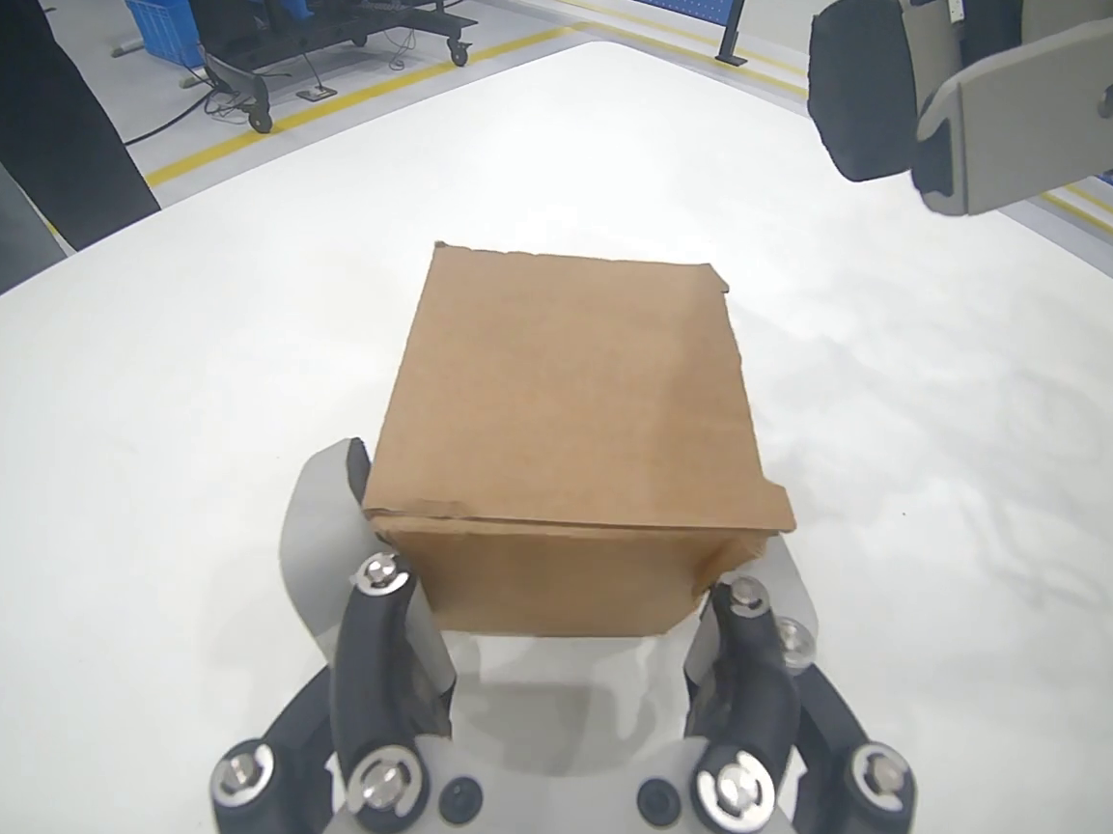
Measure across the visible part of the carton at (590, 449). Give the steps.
Real size ≈ 7.8 cm
Endpoints: (380, 433), (760, 462)
Apparent size = sqrt((760 - 380)^2 + (462 - 433)^2) = 381 px
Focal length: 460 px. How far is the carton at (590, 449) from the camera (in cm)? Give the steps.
Depth = focal length * real size / apparent size = 460 * 7.8 / 381 = 9.4 cm
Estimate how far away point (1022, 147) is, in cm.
6.3
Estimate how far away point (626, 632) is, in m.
0.142
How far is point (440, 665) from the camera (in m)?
0.095
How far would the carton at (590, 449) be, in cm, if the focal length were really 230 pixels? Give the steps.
Depth = focal length * real size / apparent size = 230 * 7.8 / 381 = 4.7 cm
